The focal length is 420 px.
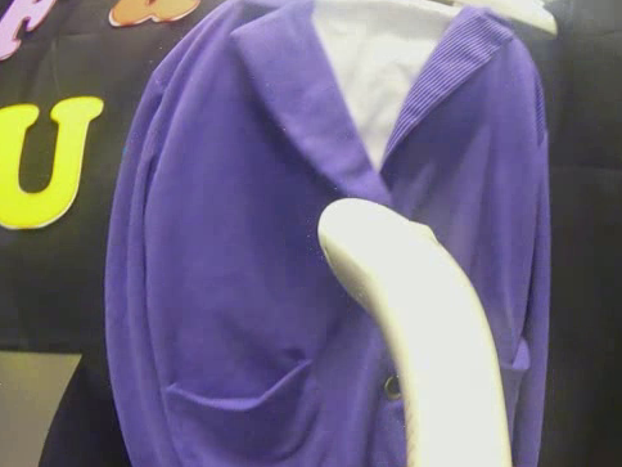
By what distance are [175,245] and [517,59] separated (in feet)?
1.120

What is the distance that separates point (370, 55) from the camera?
33.2 cm

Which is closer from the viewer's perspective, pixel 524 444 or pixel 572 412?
pixel 524 444

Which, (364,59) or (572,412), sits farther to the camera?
(572,412)

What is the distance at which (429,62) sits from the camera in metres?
0.317

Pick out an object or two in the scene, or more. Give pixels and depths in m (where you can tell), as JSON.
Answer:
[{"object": "white inner garment", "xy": [373, 64], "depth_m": 0.332}, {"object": "garment steamer", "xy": [437, 418]}, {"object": "purple soft-fabric jacket", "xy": [244, 302], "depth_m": 0.313}]

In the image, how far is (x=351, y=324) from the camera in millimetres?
323

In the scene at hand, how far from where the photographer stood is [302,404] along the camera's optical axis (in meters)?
0.319

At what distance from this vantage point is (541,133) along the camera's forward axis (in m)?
0.355

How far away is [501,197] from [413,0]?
23.2 cm

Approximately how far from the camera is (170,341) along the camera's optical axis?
1.000ft

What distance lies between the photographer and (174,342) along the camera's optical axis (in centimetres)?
30.6

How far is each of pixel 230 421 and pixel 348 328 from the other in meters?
0.132

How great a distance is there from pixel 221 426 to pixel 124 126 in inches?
29.26

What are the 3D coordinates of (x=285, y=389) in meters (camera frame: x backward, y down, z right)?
(-0.315, 0.137, -0.026)

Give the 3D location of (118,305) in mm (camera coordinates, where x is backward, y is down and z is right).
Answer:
(-329, 59, -168)

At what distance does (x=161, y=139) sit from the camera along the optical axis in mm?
300
